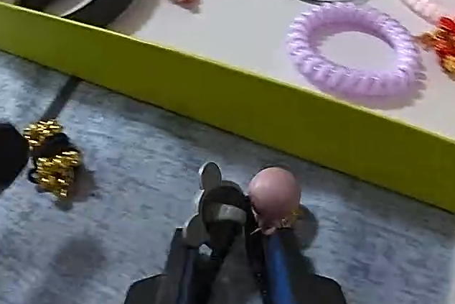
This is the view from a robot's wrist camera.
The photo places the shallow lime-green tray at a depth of 4.8 inches.
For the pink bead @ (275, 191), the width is 0.5 inches.
